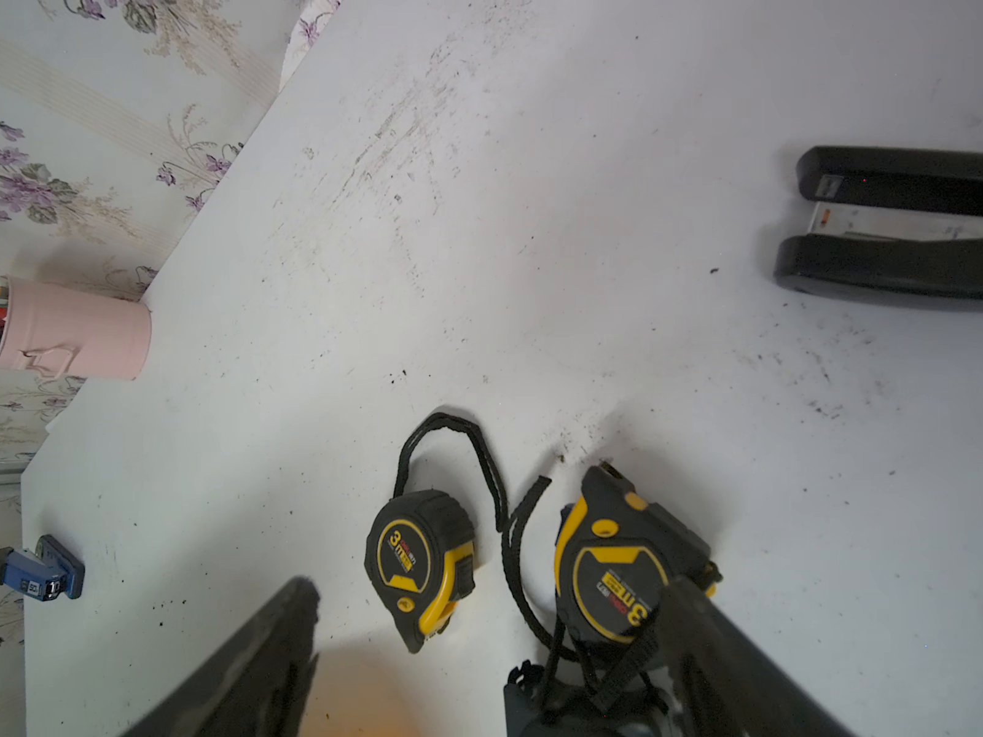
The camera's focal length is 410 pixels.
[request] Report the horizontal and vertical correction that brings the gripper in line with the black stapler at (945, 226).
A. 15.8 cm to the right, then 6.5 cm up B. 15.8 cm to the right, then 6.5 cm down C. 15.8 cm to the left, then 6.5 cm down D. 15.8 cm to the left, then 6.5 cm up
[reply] A. 15.8 cm to the right, then 6.5 cm up
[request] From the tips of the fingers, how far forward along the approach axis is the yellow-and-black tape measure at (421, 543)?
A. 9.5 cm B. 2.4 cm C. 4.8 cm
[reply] A. 9.5 cm
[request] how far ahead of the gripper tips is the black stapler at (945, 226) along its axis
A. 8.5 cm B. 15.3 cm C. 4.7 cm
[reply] A. 8.5 cm
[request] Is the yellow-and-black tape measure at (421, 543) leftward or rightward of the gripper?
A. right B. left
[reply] B. left
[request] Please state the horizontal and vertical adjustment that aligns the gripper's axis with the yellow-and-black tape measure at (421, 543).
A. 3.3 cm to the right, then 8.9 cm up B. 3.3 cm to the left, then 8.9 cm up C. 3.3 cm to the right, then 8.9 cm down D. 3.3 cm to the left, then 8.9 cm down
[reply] D. 3.3 cm to the left, then 8.9 cm down
